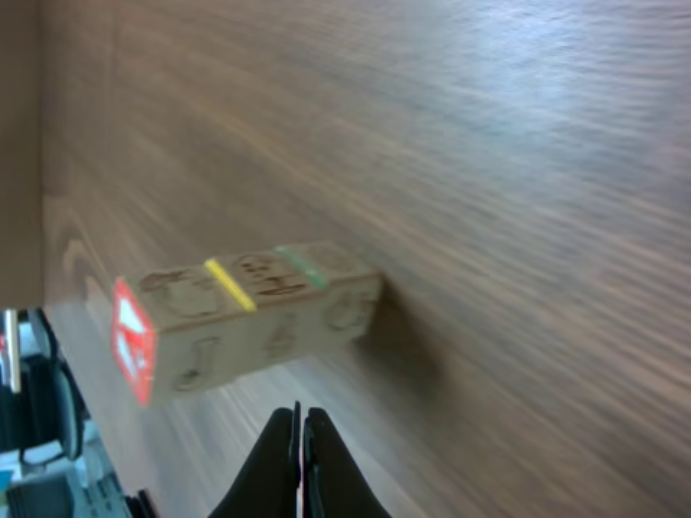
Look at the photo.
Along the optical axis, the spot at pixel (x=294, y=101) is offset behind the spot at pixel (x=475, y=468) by 43 mm.
